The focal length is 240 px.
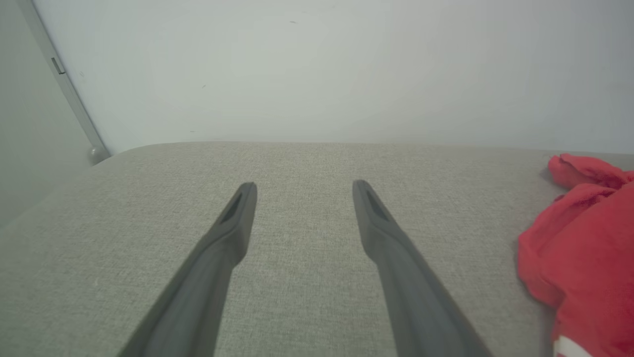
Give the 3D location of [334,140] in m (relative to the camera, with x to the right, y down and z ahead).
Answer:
(0.043, -0.071, 0.579)

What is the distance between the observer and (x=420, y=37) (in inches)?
17.68

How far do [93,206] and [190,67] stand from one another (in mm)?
370

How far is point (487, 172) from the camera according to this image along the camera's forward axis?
29.1 cm

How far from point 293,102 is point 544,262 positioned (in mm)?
484

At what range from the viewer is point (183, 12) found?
46.2 centimetres

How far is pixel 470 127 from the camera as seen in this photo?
53.1 cm

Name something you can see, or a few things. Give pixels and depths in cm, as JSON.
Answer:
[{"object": "pale wall", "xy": [317, 70], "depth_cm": 49.9}]

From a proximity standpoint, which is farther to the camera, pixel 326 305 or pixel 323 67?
pixel 323 67

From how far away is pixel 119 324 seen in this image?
0.503 feet

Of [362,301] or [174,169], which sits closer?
[362,301]

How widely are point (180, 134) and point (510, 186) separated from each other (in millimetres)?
675

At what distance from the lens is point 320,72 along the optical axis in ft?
1.642

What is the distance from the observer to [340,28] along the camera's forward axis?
1.488 ft

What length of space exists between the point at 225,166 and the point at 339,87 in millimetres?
308

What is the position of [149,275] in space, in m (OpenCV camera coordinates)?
(-0.128, 0.082, 0.183)

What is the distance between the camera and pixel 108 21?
48.1 cm

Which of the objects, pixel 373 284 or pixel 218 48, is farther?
pixel 218 48
